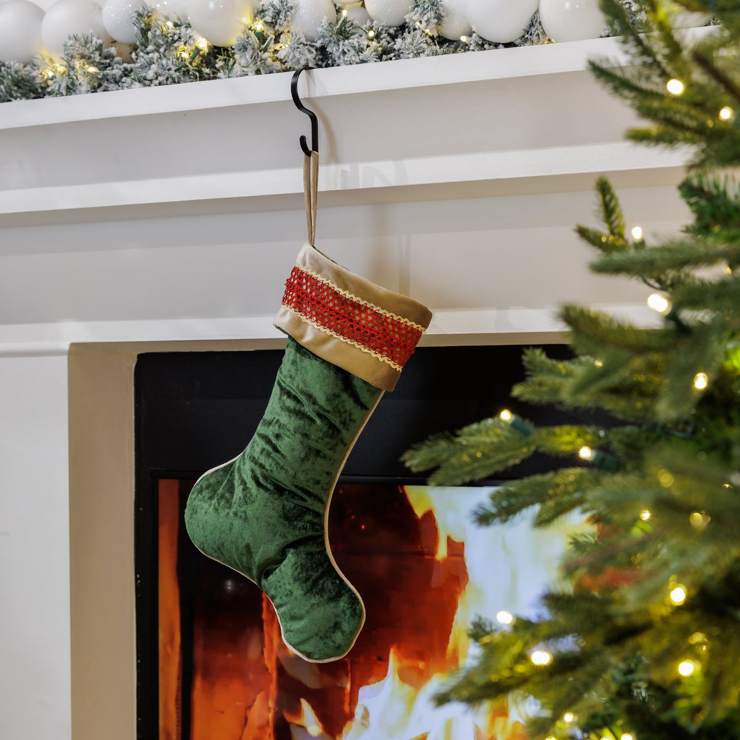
* **d(the green velvet stocking near (289, 504), the tan velvet cuff near (350, 319)) (m):** 0.221
* **viewer distance to the spot at pixel (124, 536) (m):** 1.438
* **the green velvet stocking camera depth (m):** 1.166
* **the black metal s hook z-depth (m):** 1.146
* **the red sequin band camera range (m):** 1.122
* **depth of the tan velvet cuff near (350, 319) (m):** 1.123
* **the spot at pixel (189, 606) depth value (m):** 1.449
* **viewer distance to the spot at pixel (563, 605) (m):** 0.777
